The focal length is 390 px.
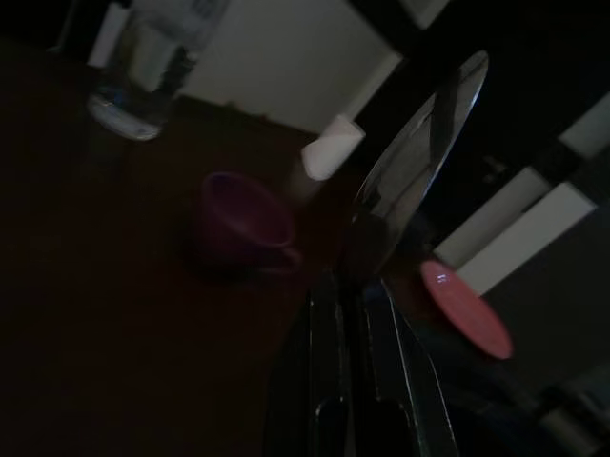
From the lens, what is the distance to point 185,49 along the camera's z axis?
361 millimetres

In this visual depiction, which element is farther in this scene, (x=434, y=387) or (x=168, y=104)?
(x=168, y=104)

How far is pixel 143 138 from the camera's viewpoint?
1.385 ft

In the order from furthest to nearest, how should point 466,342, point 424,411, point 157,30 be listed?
point 466,342 > point 157,30 > point 424,411

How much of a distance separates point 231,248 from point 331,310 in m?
0.238

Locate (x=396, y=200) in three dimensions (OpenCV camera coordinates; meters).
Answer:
(0.019, -0.006, 0.084)

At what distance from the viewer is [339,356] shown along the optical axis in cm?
7.3

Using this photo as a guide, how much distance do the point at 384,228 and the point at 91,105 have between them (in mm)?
437

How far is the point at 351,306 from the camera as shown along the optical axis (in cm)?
8.4

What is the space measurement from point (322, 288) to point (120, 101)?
37.4cm

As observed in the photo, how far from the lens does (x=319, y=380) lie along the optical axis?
0.069m

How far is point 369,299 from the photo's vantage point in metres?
0.082

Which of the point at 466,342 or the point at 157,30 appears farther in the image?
the point at 466,342

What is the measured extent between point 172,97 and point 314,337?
0.389 m

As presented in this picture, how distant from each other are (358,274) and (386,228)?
1.2 cm

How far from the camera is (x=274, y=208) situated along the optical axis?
14.74 inches

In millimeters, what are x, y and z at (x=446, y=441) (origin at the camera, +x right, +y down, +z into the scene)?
(23, 35, 64)

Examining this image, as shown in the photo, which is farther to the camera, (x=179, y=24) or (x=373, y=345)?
(x=179, y=24)

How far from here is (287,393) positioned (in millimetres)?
70

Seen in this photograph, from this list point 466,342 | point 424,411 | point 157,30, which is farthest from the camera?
point 466,342

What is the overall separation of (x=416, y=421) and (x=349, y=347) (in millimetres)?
20

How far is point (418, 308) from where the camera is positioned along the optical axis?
598 millimetres

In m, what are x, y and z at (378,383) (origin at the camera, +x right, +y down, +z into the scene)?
(0.012, 0.027, 0.068)
